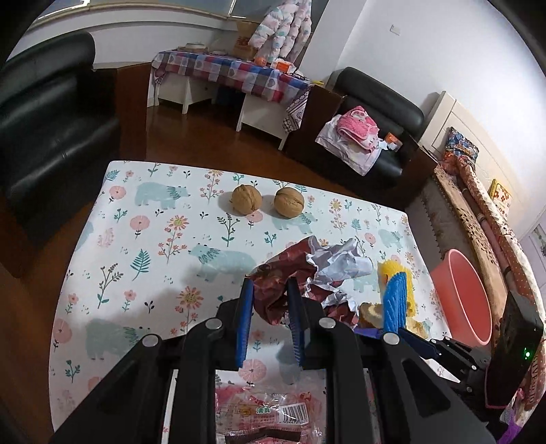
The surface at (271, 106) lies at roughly 1.216 m from the camera.
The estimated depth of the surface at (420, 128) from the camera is 1.272 m.
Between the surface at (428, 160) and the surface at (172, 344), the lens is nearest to the surface at (172, 344).
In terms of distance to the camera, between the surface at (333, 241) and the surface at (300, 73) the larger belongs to the surface at (300, 73).
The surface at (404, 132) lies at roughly 1.273 m from the camera.
